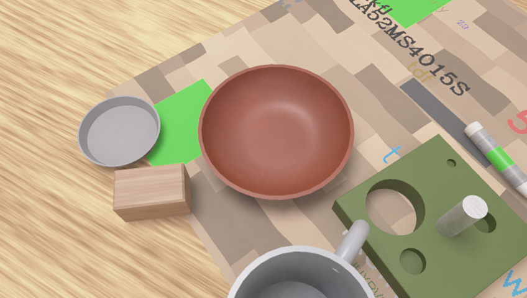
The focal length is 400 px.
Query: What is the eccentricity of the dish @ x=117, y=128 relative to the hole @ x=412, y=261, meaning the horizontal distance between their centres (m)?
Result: 0.240 metres.
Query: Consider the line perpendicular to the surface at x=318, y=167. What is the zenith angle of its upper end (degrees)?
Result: 36°.
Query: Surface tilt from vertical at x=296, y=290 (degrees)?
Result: 90°.
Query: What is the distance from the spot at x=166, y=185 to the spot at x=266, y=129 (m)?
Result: 0.096 metres.
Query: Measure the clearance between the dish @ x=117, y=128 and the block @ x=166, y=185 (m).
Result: 0.013 metres.
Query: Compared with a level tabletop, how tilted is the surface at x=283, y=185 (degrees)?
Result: 35°.
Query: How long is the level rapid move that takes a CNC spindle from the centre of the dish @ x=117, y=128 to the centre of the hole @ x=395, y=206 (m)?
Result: 0.220 metres.
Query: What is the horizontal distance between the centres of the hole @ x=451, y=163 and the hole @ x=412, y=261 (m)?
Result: 0.082 metres.
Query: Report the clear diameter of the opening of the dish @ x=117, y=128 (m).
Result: 0.064 metres.
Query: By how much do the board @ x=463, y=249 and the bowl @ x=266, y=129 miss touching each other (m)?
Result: 0.013 metres.
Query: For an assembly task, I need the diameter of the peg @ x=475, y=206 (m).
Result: 0.014 metres.
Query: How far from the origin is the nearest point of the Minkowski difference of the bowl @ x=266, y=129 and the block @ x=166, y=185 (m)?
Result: 0.015 metres.
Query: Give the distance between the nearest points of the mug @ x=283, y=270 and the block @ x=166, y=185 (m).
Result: 0.073 metres.
